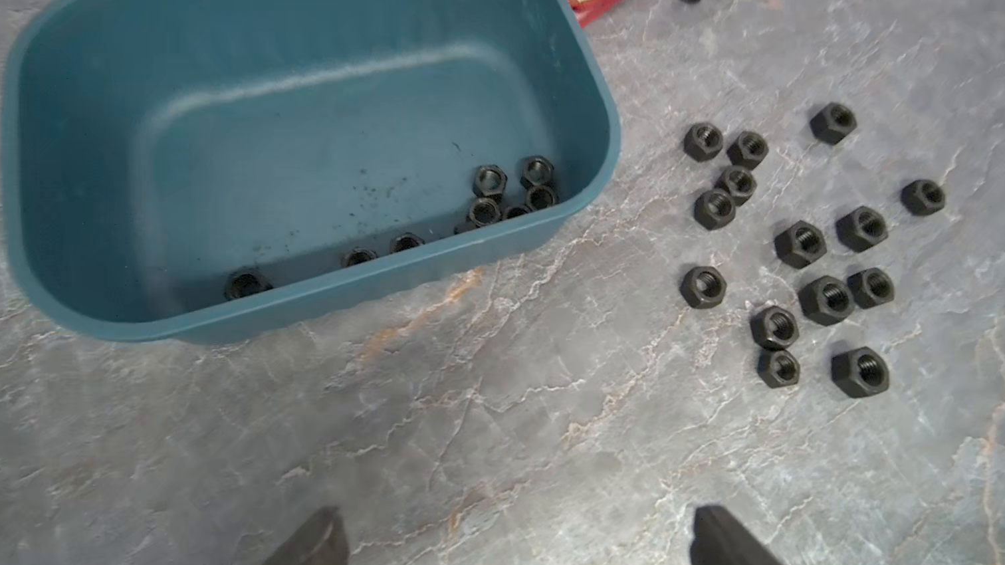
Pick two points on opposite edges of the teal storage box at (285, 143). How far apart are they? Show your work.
Real span ≈ 24.5 cm
Edges: (3, 180), (612, 101)
Span in the image = sqrt((612 - 3)^2 + (180 - 101)^2) = 614 px
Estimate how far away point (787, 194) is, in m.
0.295
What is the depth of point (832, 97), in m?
0.330
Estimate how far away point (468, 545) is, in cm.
20.5
